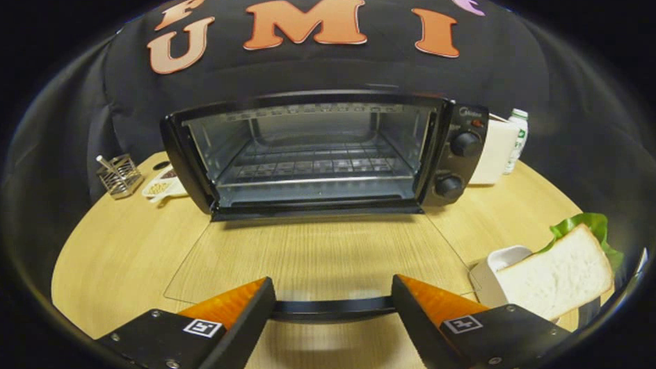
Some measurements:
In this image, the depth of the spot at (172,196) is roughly 0.412 m.
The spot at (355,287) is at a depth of 0.218 m.
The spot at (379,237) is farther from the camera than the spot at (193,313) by 0.199 m.
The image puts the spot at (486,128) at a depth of 0.210 m.
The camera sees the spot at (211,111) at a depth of 0.206 m.
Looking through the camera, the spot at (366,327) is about 0.172 m away.
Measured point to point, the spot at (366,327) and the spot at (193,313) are 0.161 m apart.
